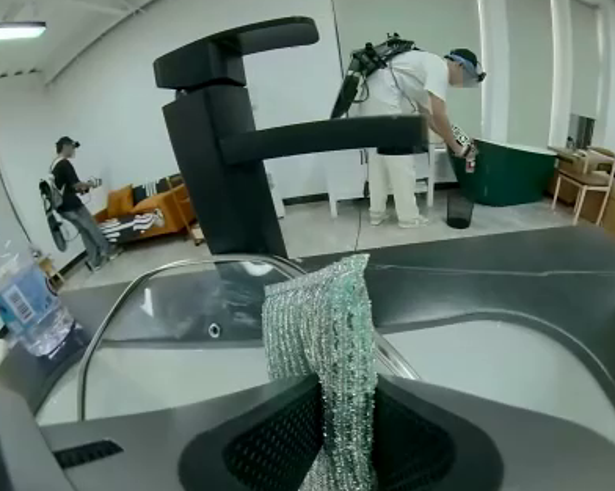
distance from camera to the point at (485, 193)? 182.0 cm
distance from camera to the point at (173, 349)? 17.6 cm
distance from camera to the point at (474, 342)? 12.0 cm
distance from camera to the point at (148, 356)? 18.3 cm
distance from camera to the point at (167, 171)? 273.2 cm
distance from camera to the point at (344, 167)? 199.5 cm
